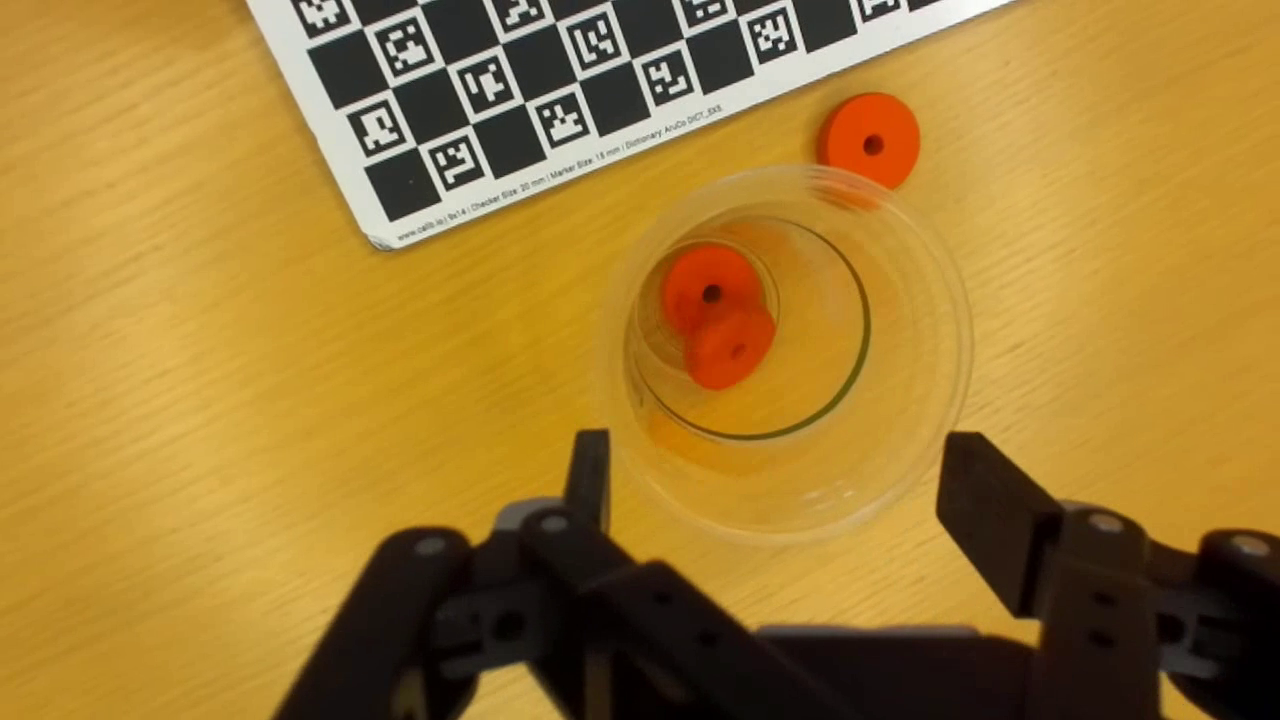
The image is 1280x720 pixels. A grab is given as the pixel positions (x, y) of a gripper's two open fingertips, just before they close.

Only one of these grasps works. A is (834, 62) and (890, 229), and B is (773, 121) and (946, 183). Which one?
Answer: B

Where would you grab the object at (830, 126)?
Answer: [[779, 134], [943, 162]]

